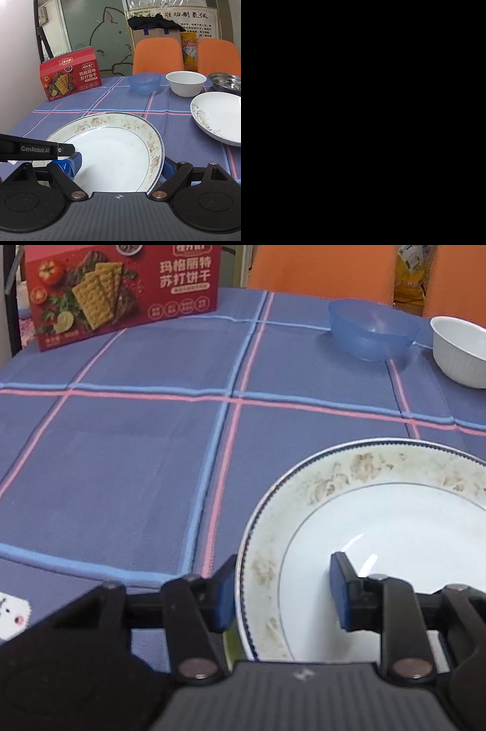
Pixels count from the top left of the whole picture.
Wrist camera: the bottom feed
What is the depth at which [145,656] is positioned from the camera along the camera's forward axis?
0.156 m

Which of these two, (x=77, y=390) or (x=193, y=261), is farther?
(x=193, y=261)

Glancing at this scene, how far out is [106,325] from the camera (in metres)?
0.365

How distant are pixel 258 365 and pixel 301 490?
0.654 feet

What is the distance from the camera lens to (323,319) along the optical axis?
41.4cm

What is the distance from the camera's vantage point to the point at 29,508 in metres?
0.211

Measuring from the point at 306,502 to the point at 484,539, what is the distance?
0.101 m

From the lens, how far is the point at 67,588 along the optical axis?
6.99 inches

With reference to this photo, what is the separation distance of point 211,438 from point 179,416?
0.037 m

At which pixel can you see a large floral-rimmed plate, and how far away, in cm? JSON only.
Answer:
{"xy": [414, 534], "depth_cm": 17.1}

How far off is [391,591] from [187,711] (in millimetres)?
66

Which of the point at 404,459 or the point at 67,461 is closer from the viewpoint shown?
the point at 404,459

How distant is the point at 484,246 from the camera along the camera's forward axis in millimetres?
663

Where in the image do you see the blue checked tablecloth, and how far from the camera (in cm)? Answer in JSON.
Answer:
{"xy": [124, 450], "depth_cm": 24.7}

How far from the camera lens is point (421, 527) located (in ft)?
0.568

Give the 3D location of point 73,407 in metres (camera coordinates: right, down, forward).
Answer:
(-0.146, -0.064, 0.280)

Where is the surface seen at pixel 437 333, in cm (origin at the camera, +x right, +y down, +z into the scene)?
(19.5, -15.9, 31.3)

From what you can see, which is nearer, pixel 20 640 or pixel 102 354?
pixel 20 640

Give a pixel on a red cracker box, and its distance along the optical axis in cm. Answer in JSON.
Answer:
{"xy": [119, 269], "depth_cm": 32.6}

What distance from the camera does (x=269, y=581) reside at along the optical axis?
0.461 feet
